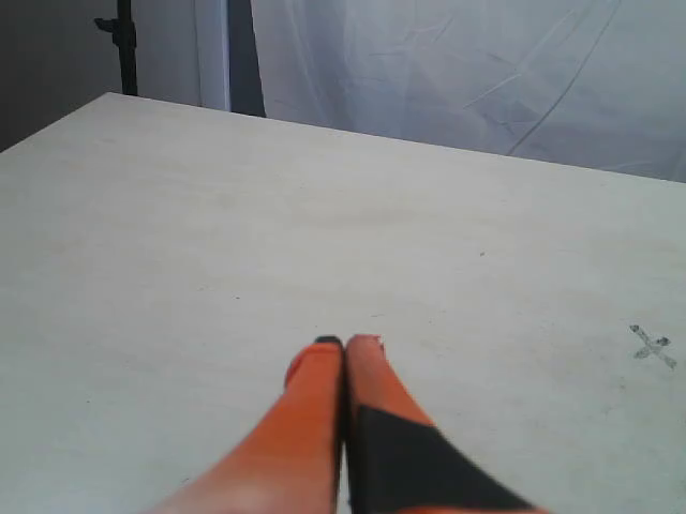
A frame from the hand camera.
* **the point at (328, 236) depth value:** 48.4 centimeters
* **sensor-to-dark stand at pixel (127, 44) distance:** 80.8 centimeters
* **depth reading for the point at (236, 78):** 118.2 centimeters
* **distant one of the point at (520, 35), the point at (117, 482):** the point at (520, 35)
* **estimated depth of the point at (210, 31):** 112.7 centimeters
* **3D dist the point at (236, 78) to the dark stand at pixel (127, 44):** 38.9 centimeters
